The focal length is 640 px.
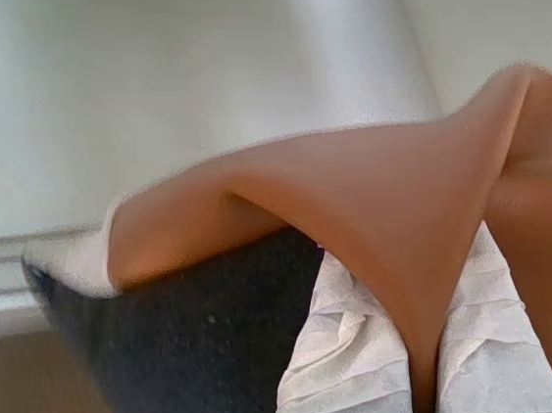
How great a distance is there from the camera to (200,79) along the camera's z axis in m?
0.962

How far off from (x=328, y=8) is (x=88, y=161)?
49.1cm

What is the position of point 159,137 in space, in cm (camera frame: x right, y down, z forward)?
(-15.5, -9.2, 89.6)

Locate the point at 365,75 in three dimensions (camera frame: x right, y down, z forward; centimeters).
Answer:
(14.5, -21.1, 104.6)

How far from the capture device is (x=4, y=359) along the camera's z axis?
76.1 centimetres

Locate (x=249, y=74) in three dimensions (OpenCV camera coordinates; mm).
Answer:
(-38, -198, 994)

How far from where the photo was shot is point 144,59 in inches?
37.35

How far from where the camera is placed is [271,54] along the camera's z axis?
3.364 feet

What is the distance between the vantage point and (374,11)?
1.126m

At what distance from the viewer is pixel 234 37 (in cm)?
101.8

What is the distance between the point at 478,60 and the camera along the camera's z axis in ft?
2.745

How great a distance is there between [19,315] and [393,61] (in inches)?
26.98

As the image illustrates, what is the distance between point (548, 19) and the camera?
69.2 cm

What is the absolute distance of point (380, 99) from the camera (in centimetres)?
104.1
